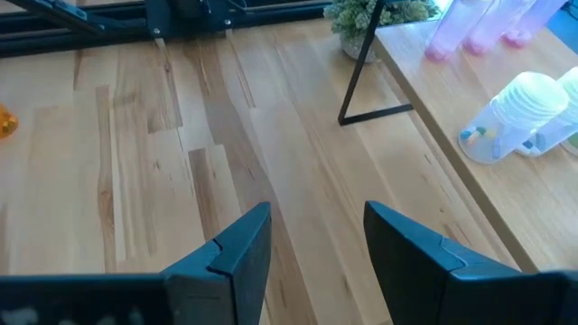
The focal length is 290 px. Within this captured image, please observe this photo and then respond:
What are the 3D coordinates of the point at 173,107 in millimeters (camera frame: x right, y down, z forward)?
(-163, -75, 392)

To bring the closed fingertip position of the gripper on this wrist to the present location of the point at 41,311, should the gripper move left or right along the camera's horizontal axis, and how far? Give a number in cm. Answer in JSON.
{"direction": "left", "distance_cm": 4.2}

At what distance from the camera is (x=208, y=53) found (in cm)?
44.9

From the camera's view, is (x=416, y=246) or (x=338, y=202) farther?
(x=338, y=202)

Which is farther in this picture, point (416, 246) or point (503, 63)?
point (503, 63)

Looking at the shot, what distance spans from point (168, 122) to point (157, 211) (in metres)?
0.123

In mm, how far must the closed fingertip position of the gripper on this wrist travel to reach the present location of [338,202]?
244

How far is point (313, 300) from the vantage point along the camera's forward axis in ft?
0.959

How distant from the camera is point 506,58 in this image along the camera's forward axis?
279 mm

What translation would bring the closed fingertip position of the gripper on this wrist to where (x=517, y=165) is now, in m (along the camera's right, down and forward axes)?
(0.156, -0.017, 0.108)

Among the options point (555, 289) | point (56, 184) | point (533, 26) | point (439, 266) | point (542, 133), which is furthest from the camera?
point (56, 184)

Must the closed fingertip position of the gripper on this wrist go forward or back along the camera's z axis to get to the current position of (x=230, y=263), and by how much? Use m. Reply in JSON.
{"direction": "back", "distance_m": 0.047}

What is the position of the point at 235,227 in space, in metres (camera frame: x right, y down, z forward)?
(-0.017, 0.018, 0.082)

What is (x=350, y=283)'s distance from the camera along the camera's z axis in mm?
304

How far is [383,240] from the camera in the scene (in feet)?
0.289

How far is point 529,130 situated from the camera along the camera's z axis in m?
0.179

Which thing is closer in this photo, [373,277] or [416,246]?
[416,246]

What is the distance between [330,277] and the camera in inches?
12.00

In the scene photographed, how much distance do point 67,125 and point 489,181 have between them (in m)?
0.456

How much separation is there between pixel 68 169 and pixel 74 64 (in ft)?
0.571

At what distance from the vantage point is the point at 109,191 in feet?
1.071

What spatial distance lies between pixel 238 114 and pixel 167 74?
126 mm

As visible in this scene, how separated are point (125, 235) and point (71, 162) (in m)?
0.119

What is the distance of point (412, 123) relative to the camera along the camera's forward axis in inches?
16.57

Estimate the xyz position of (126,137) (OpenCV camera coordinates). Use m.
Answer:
(-0.209, -0.032, 0.363)

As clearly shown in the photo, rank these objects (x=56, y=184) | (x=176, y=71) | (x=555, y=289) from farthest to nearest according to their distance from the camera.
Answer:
(x=176, y=71), (x=56, y=184), (x=555, y=289)

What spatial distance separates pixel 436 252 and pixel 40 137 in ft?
1.464
